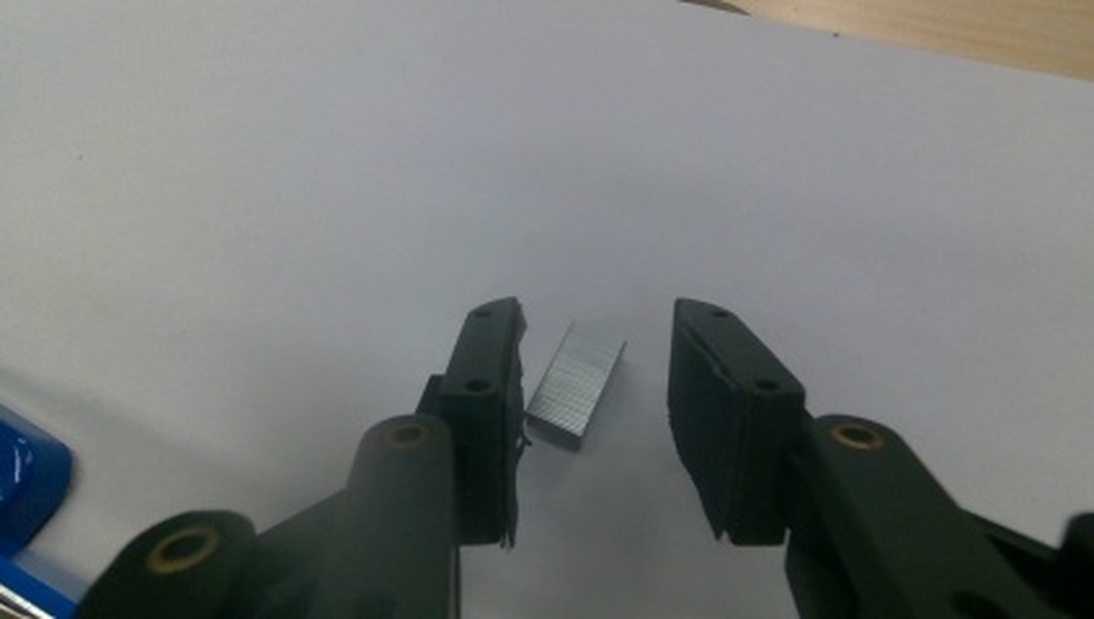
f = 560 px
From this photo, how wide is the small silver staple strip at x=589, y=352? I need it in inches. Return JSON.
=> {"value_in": 0.5}
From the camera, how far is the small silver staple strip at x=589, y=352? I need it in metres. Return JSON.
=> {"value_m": 0.119}
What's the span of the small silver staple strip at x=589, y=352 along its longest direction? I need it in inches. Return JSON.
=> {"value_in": 0.9}
